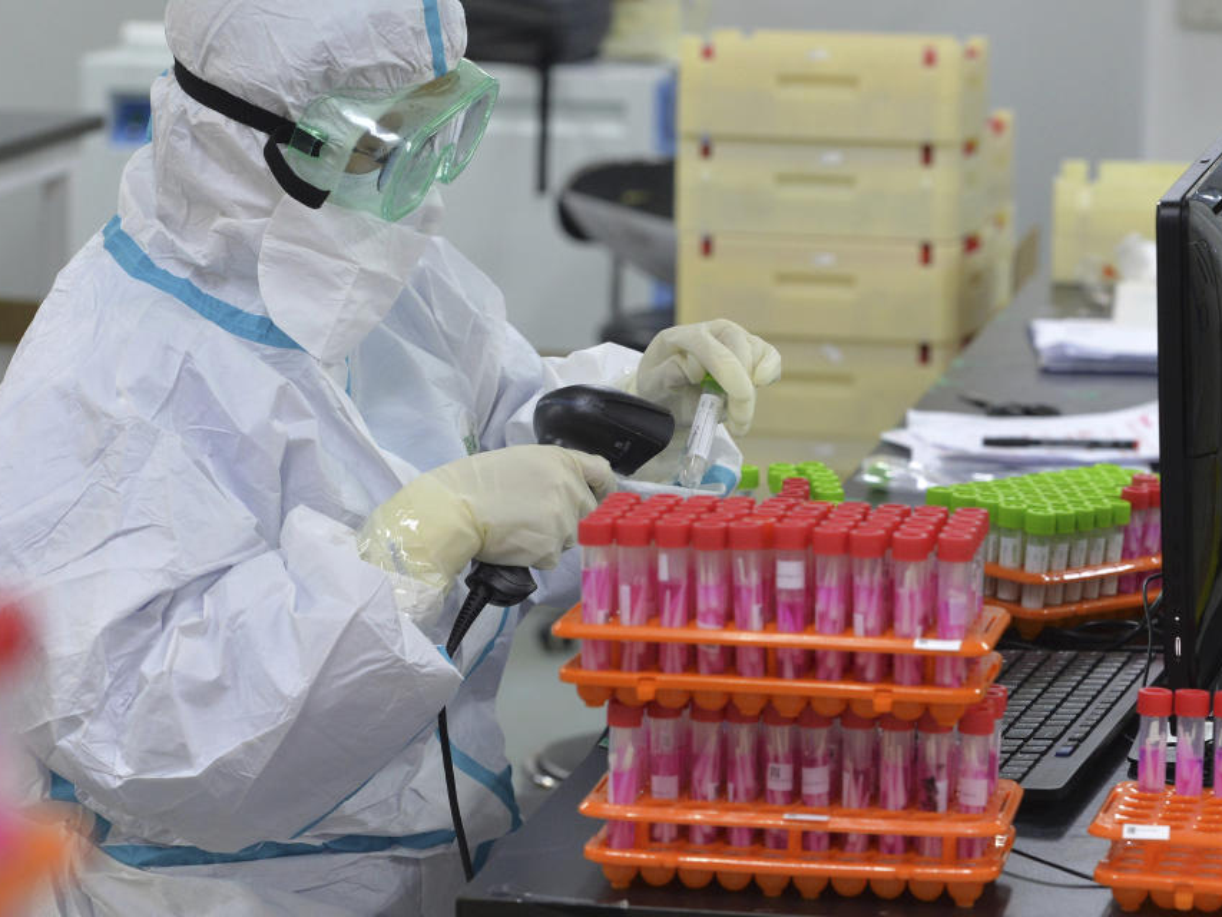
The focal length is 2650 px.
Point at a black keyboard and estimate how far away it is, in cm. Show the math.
Position in the image: (1063, 712)
Edge pixels: (1013, 778), (1109, 652)
Span in the image = sqrt((1109 - 1013)^2 + (778 - 652)^2) = 158 px
Actual span ≈ 10.4 cm
Distance = focal length * actual span / span in the image = 2650 * 10.4 / 158 = 174.4 cm
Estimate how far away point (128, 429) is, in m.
1.71
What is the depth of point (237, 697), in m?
1.63
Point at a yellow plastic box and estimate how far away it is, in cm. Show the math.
Position in the image: (833, 288)
Edge pixels: (681, 277), (984, 294)
Span in the image = sqrt((984 - 681)^2 + (294 - 277)^2) = 303 px
Actual span ≈ 40.2 cm
Distance = focal length * actual span / span in the image = 2650 * 40.2 / 303 = 351.6 cm
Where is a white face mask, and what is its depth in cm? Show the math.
Position in the image: (338, 271)
Edge pixels: (268, 311), (441, 209)
Span in the image = sqrt((441 - 268)^2 + (311 - 209)^2) = 201 px
Actual span ≈ 13.8 cm
Distance = focal length * actual span / span in the image = 2650 * 13.8 / 201 = 181.9 cm
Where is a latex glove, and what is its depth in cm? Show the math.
Position in the image: (486, 512)
Edge pixels: (360, 549), (615, 477)
Span in the image = sqrt((615 - 360)^2 + (549 - 477)^2) = 265 px
Actual span ≈ 17.3 cm
Distance = focal length * actual span / span in the image = 2650 * 17.3 / 265 = 173.0 cm
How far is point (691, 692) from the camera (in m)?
1.49
